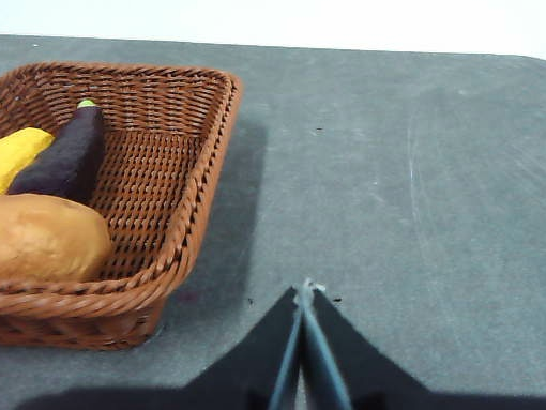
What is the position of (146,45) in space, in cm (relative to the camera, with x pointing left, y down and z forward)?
(17.5, -22.1, 68.5)

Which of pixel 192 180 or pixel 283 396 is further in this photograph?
pixel 192 180

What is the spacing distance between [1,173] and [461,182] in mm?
342

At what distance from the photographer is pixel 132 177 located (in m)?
0.38

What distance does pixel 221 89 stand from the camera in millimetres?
404

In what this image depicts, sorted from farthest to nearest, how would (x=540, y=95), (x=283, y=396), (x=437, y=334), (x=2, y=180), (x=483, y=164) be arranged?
(x=540, y=95), (x=483, y=164), (x=2, y=180), (x=437, y=334), (x=283, y=396)

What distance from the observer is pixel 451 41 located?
0.71m

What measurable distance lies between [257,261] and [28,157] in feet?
0.53

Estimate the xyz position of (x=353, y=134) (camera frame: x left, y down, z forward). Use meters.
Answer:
(-0.081, -0.071, 0.480)

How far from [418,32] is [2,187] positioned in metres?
0.60

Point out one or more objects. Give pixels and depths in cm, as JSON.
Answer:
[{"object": "reddish-brown wicker basket", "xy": [187, 190], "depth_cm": 27.6}, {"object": "tan-orange potato", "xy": [27, 239], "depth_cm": 23.5}, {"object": "dark purple eggplant", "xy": [70, 155], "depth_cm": 32.6}]

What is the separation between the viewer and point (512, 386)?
0.24m

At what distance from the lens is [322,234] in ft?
1.14

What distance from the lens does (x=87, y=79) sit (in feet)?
1.39

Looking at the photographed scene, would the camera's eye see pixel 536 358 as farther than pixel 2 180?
No

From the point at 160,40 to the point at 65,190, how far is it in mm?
471

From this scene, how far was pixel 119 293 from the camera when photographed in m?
0.21

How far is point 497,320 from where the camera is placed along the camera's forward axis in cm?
28.0
